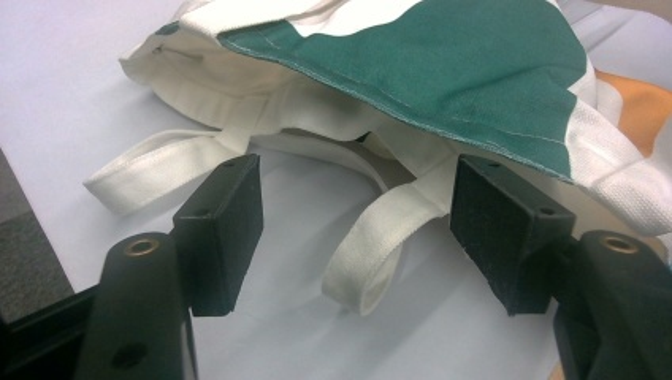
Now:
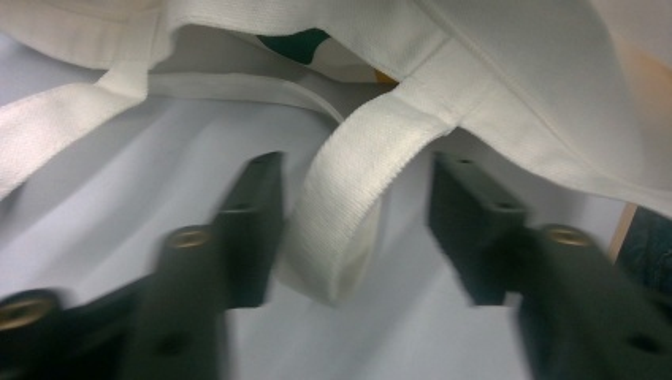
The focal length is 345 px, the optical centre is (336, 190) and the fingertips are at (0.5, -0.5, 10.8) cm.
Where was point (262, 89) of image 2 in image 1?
[329, 153]
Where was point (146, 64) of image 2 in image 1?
[250, 132]
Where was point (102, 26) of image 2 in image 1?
[220, 98]
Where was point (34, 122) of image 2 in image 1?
[183, 157]
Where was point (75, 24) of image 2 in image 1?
[202, 94]
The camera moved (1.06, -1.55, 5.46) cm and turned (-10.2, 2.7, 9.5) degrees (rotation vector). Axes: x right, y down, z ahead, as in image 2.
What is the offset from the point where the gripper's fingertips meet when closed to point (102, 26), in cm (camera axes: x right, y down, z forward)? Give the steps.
Match in image 1: (220, 98)
Lens distortion: small
With the camera's turn undone = (220, 98) rotated by (10.2, -2.7, -9.5) degrees = (174, 50)
Disparity in x = 174 - 102 = 72 px
Pixels from centre = 174 - 336 = -162 px
Depth = (focal length · move right - pixels from centre · move ahead) / disparity = (345 · 1.06 - (-162) · 5.46) / 72 = (365.7 - (-884.52)) / 72 = 1250.22 / 72 = 17.4 cm
Right of the camera ≈ -11.9 cm
Down from the camera ≈ -8.4 cm
From the fingertips = (right, down, depth) - fingertips = (-11.9, -8.4, 17.4) - (0.5, -0.5, 10.8) = (-12.4, -7.9, 6.6) cm
If I closed now, would that point be between the fingertips? no
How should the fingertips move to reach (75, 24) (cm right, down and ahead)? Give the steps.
Match in image 1: (202, 94)
Lens distortion: small
With the camera's turn undone = (202, 94) rotated by (10.2, -2.7, -9.5) degrees = (153, 49)
Disparity in x = 153 - 75 = 78 px
Pixels from centre = 153 - 336 = -183 px
Depth = (focal length · move right - pixels from centre · move ahead) / disparity = (345 · 1.06 - (-183) · 5.46) / 78 = (365.7 - (-999.18)) / 78 = 1364.88 / 78 = 17.5 cm
Right of the camera ≈ -13.4 cm
Down from the camera ≈ -8.5 cm
From the fingertips = (right, down, depth) - fingertips = (-13.4, -8.5, 17.5) - (0.5, -0.5, 10.8) = (-13.9, -8.0, 6.7) cm
If I closed now, would that point be between the fingertips? no
